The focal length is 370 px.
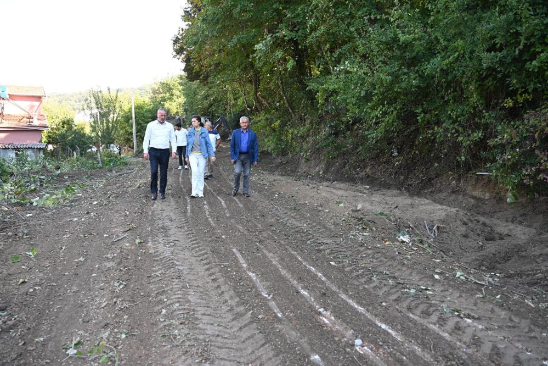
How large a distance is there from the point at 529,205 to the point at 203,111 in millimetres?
32769

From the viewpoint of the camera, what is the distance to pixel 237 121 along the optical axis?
3444 centimetres

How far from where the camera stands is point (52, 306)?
4.11 meters

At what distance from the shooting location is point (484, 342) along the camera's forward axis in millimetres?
3510

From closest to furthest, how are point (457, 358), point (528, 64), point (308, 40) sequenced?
point (457, 358)
point (528, 64)
point (308, 40)

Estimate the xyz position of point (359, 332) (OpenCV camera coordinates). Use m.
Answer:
(0.84, 1.47, 3.59)

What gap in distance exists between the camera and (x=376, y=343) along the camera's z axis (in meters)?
3.42

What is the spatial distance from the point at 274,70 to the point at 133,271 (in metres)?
14.3

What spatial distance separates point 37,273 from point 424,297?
509 cm

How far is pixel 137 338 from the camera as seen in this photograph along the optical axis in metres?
3.43

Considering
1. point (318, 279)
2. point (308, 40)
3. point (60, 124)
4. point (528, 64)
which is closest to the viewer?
point (318, 279)

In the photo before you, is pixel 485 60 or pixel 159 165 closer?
pixel 485 60

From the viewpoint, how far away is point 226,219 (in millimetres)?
7332

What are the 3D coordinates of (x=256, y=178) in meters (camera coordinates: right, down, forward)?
(-0.60, -0.14, 12.82)

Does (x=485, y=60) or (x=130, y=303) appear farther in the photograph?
(x=485, y=60)

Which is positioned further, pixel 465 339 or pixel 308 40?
pixel 308 40

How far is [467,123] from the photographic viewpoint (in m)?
8.14

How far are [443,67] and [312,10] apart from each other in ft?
19.2

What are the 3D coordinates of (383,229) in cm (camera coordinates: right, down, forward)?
(210, 90, 704)

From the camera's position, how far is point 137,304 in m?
4.01

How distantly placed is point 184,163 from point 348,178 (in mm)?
6687

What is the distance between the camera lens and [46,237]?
6.50 m

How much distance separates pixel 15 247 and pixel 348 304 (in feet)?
18.0
